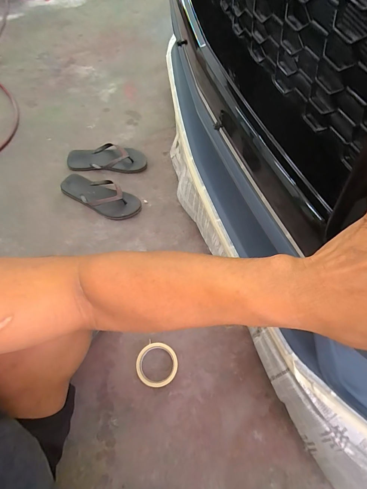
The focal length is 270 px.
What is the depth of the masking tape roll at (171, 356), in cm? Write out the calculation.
Edges: (157, 342), (157, 388)
Actual size: about 11.2 cm
Size in pixels = 388 - 342 = 46 px
Distance from the camera = focal length * actual size / size in pixels = 270 * 11.2 / 46 = 65.7 cm
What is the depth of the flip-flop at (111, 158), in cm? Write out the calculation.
Edges: (67, 156), (147, 159)
Actual size: about 27.4 cm
Size in pixels = sqrt((147 - 67)^2 + (159 - 156)^2) = 80 px
Distance from the camera = focal length * actual size / size in pixels = 270 * 27.4 / 80 = 92.5 cm
